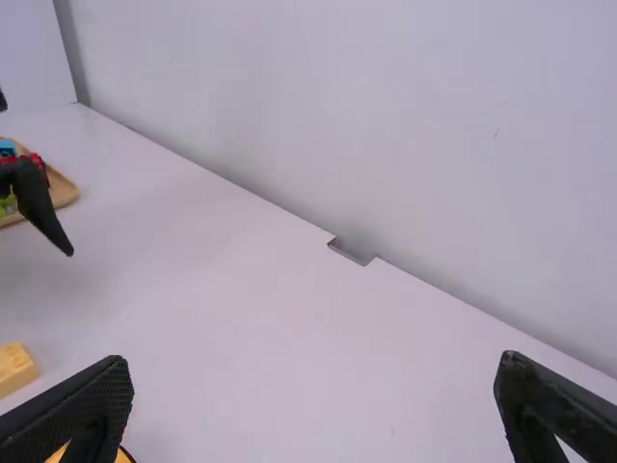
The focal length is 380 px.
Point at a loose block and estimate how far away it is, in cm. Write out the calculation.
Position in the image: (14, 367)
Edges: (20, 342), (20, 388)
Span in pixels = 388 − 342 = 46 px
Real span ≈ 3.8 cm
Depth = focal length × real span / span in pixels = 380 × 3.8 / 46 = 31.4 cm
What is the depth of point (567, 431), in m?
0.069
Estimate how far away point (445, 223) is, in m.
0.461
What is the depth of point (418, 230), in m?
0.488
